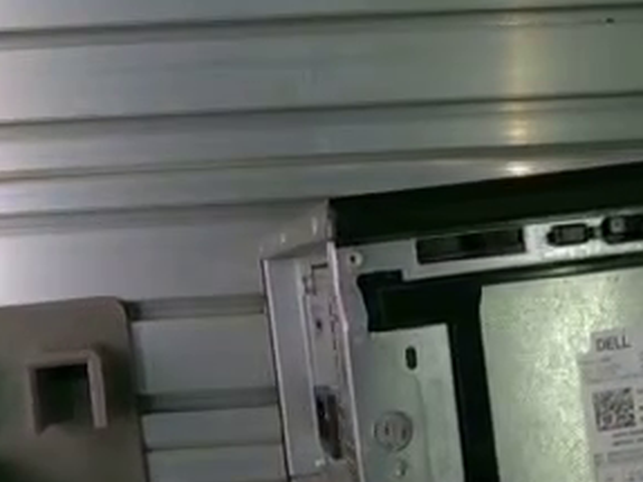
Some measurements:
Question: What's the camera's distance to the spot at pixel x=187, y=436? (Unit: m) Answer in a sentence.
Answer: It's roughly 0.372 metres from the lens.

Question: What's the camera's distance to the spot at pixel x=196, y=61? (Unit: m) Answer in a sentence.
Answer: It's roughly 0.381 metres from the lens.

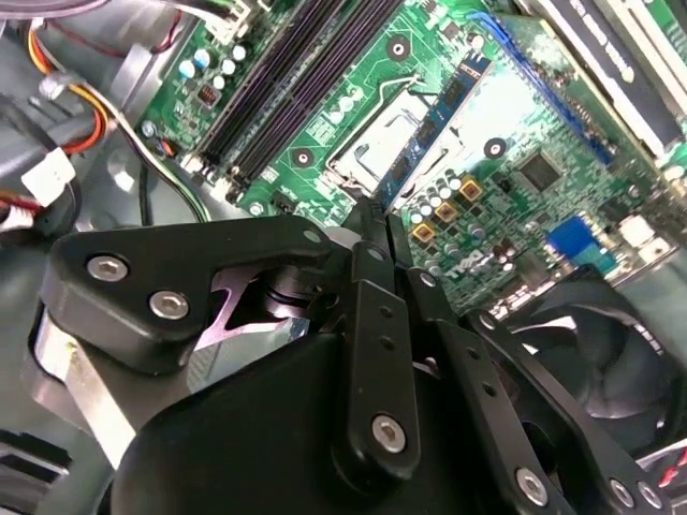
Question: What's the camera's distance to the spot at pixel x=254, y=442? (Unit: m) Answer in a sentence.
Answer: It's roughly 0.062 metres from the lens.

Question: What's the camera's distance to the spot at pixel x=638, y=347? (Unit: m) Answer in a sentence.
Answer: It's roughly 0.172 metres from the lens.

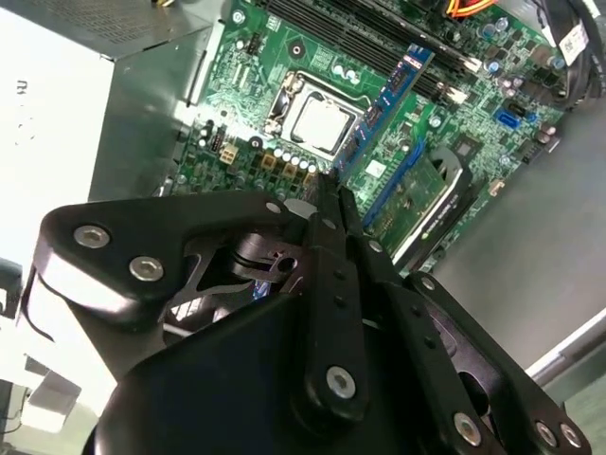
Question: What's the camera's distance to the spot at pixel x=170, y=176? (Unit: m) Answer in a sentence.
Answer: It's roughly 0.323 metres from the lens.

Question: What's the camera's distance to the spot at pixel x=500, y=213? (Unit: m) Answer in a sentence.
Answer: It's roughly 0.302 metres from the lens.

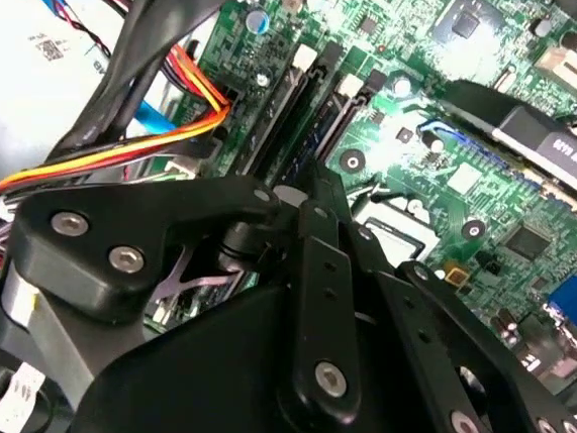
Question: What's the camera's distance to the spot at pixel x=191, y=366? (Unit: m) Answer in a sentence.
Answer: It's roughly 0.064 metres from the lens.

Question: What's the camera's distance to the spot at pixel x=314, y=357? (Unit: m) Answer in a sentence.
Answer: It's roughly 0.067 metres from the lens.

